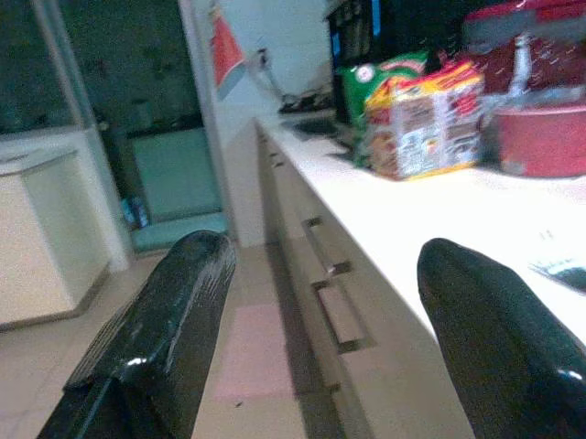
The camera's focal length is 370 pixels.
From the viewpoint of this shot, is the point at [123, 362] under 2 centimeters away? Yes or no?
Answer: no
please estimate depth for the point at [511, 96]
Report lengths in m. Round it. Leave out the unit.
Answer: 0.51
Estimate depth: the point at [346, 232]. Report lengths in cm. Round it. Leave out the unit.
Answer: 39
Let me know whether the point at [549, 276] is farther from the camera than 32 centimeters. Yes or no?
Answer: no
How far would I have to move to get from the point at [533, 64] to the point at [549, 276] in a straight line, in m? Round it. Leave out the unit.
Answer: 0.37
